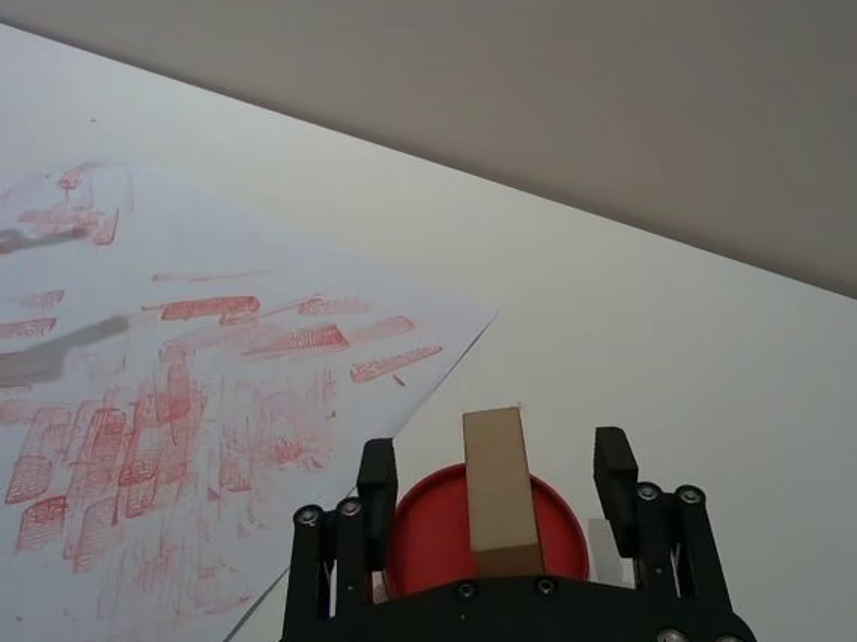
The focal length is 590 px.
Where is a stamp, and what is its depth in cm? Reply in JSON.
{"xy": [499, 490], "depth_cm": 14.3}
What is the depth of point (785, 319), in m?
0.30
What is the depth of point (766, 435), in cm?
24.6
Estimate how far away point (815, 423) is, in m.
0.25
